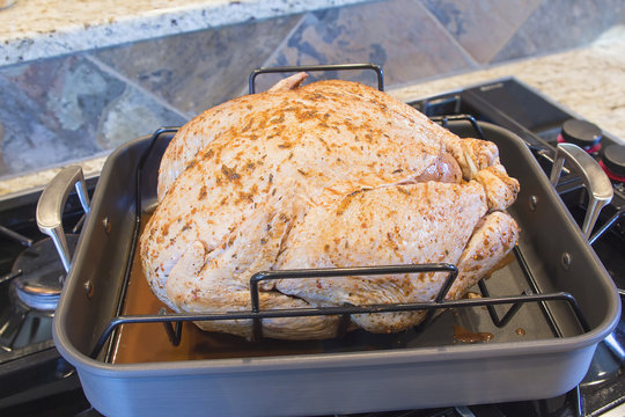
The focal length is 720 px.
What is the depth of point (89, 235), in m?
0.653
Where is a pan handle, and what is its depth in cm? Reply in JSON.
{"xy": [57, 206], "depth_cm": 63.4}
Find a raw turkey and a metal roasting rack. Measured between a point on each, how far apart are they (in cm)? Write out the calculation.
Raw turkey: pixel (321, 206), depth: about 59.8 cm
Metal roasting rack: pixel (337, 272), depth: about 54.8 cm
Gap in the image plane: about 5.2 cm
Depth gap = 59.8 - 54.8 = 5.0 cm
Straight-line distance = sqrt(gap in the image plane^2 + depth gap^2) = sqrt(5.2^2 + 5.0^2) = 7.2 cm
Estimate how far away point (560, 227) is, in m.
0.674
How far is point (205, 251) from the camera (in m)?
0.594
